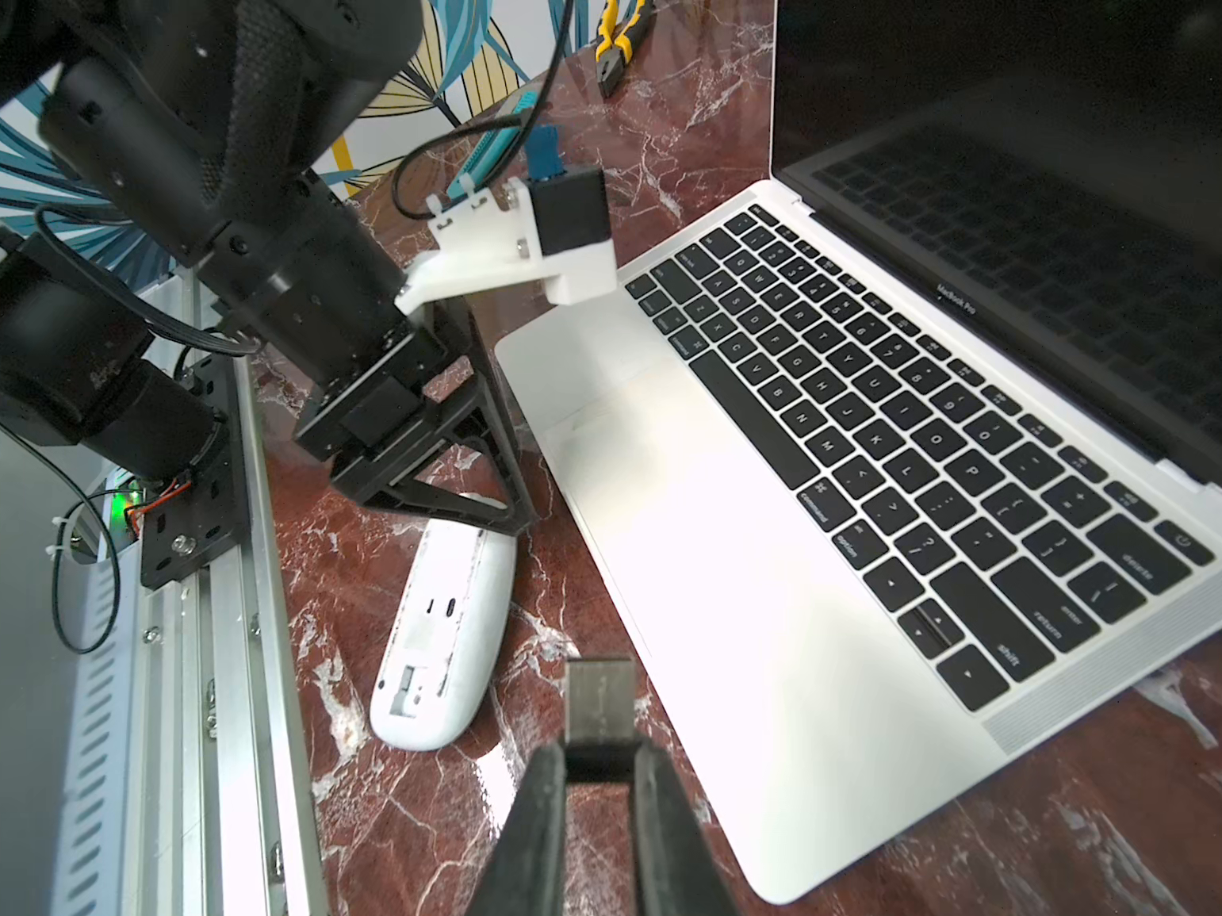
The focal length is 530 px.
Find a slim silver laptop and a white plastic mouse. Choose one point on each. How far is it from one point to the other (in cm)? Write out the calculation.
Slim silver laptop: pixel (951, 427), depth ≈ 23.5 cm
White plastic mouse: pixel (453, 606), depth ≈ 24.4 cm
Offset in the image plane ≈ 23.4 cm
Depth offset = 24.4 - 23.5 = 0.9 cm
Total distance = sqrt(offset in the image plane^2 + depth offset^2) = sqrt(23.4^2 + 0.9^2) = 23.4 cm
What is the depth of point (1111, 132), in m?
0.175
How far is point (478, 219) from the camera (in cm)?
21.3
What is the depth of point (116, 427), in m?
0.331
